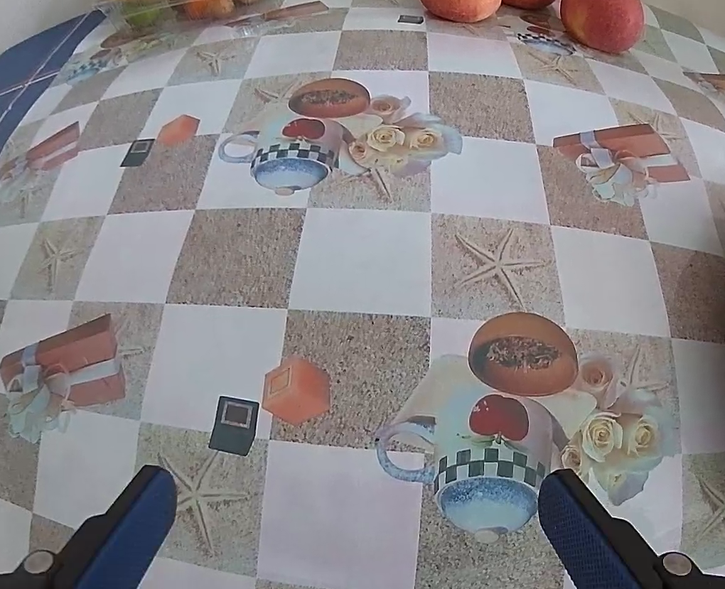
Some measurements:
(1) For my depth test, please say which of point 77,239 and point 92,411 is the farther object.
Solution: point 77,239
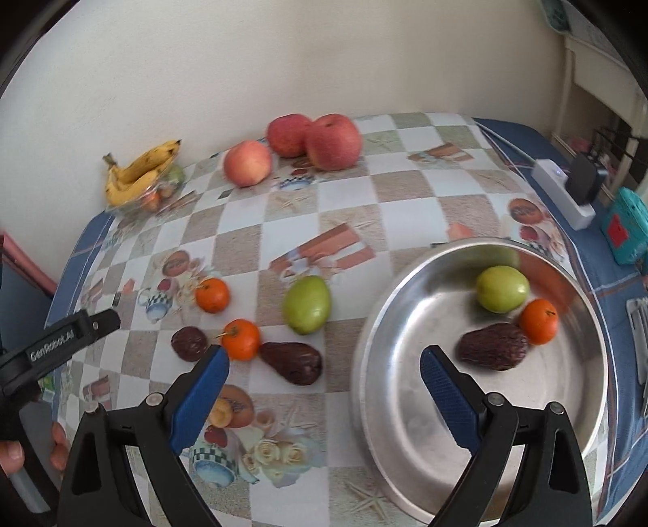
(2) For my depth test, please say which of point 231,134 and point 180,366 is the farther object.
Solution: point 231,134
